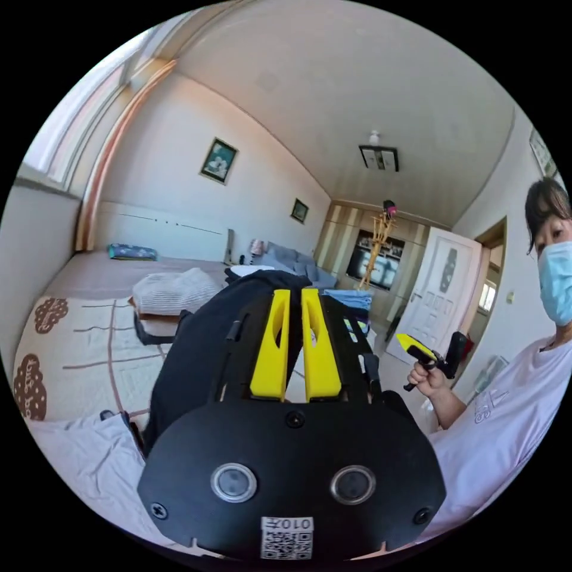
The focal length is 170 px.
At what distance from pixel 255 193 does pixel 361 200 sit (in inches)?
127.48

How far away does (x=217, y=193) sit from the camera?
7.976 ft

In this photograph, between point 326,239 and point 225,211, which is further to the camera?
point 326,239

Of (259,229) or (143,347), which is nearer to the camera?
(143,347)

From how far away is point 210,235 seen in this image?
103.26 inches

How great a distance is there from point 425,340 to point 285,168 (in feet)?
15.078

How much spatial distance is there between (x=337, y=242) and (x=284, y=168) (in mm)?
2771

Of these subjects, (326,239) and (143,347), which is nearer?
(143,347)

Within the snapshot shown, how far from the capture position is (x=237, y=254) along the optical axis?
320.4 centimetres

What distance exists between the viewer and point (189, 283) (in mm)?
782

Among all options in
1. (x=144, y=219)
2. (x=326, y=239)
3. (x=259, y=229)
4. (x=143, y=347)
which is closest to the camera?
(x=143, y=347)

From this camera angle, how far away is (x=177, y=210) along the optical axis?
2.059 metres

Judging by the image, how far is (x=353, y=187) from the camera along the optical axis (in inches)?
149.70

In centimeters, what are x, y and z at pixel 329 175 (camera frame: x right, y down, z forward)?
(104.7, -297.5, 362.3)

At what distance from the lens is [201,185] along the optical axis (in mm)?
2177

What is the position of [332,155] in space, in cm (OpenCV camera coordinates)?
(91.3, -282.4, 274.1)

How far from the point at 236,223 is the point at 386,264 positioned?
4196 millimetres

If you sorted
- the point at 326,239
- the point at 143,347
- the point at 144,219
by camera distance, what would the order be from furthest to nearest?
the point at 326,239 > the point at 144,219 > the point at 143,347

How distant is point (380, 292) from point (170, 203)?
5.369 meters

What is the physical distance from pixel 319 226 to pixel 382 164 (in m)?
2.860

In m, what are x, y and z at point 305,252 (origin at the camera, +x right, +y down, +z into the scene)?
(0.532, -1.191, 4.973)

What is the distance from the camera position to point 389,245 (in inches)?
171.43

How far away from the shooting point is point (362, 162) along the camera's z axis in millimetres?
2588
